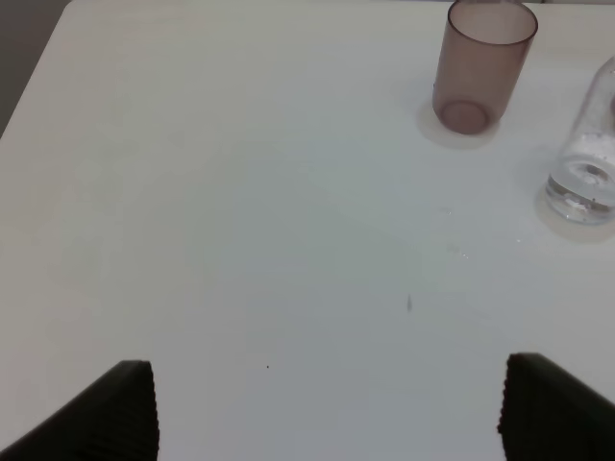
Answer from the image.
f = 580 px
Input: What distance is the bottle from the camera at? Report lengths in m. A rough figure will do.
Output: 0.39
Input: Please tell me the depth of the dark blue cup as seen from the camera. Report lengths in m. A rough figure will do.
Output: not in the image
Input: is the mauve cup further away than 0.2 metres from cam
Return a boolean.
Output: true
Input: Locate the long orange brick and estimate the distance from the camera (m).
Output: not in view
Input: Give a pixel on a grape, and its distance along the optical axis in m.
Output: no grape visible
